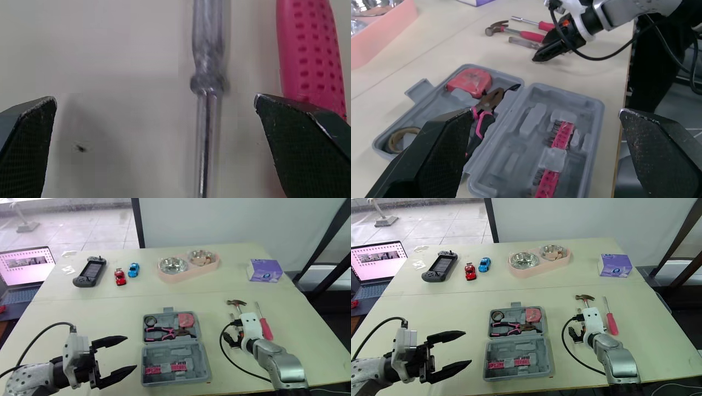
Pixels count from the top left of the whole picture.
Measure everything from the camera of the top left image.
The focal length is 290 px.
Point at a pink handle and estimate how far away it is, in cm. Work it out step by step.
Location: (309, 51)
Edge pixels: (278, 45), (336, 39)
Size in the image = √((336 − 278)² + (45 − 39)²) = 58 px
Actual size ≈ 2.0 cm
Distance from the camera = focal length × actual size ÷ size in the image = 290 × 2.0 ÷ 58 = 10.0 cm
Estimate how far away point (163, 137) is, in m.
0.101
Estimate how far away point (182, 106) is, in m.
0.104
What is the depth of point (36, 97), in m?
0.105
